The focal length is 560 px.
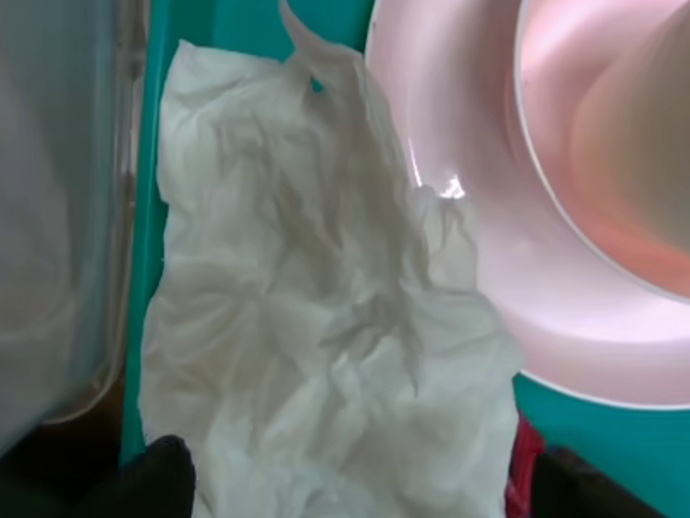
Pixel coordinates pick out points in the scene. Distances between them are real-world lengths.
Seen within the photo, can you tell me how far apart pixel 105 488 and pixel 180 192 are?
8.9cm

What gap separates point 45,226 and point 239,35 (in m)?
0.08

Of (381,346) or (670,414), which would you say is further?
(670,414)

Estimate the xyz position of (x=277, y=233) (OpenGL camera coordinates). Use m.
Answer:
(-0.017, 0.006, -0.143)

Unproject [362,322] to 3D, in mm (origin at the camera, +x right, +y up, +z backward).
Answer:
(4, -15, -134)

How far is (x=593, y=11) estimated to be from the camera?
174 mm

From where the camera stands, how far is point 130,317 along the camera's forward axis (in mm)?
170

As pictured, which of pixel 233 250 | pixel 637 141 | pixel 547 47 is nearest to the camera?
pixel 637 141

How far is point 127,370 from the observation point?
17.1 cm

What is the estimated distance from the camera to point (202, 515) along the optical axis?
6.21 inches

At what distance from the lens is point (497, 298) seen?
0.582 ft

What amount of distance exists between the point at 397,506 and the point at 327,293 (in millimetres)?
56

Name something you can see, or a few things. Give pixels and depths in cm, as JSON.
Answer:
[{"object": "pink plate", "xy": [569, 311], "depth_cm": 17.9}, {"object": "crumpled napkin", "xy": [328, 303], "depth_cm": 13.7}]

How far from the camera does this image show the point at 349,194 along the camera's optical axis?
131 millimetres

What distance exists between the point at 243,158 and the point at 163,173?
0.073 feet

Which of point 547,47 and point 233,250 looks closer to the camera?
point 233,250

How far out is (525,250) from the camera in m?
0.18

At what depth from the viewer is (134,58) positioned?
16.7 cm
